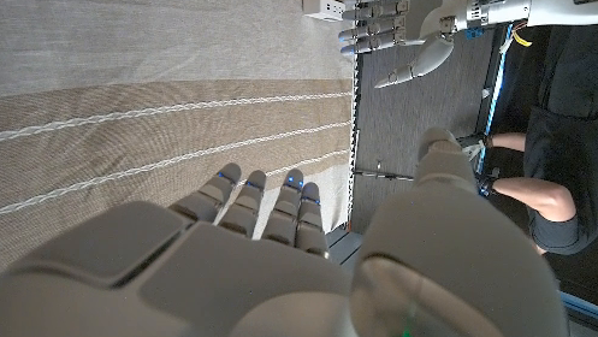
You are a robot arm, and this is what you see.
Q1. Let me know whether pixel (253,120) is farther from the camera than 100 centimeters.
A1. no

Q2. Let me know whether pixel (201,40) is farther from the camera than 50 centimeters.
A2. yes

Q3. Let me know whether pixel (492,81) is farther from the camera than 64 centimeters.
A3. yes

